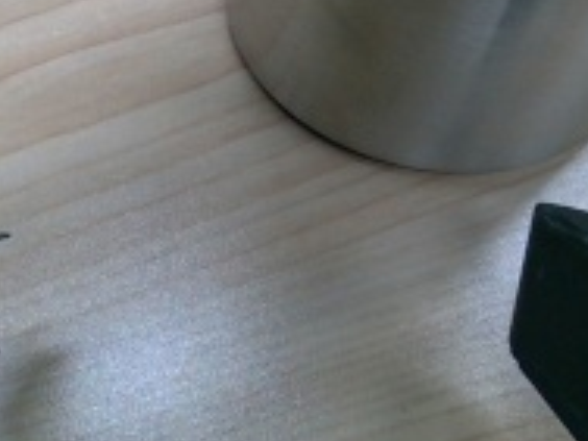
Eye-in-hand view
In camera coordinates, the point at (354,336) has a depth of 12 cm.
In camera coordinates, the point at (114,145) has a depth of 13 cm.
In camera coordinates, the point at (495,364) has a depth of 12 cm.
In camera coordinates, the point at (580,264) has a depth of 9 cm.
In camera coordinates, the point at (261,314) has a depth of 12 cm.
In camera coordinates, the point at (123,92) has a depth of 14 cm.
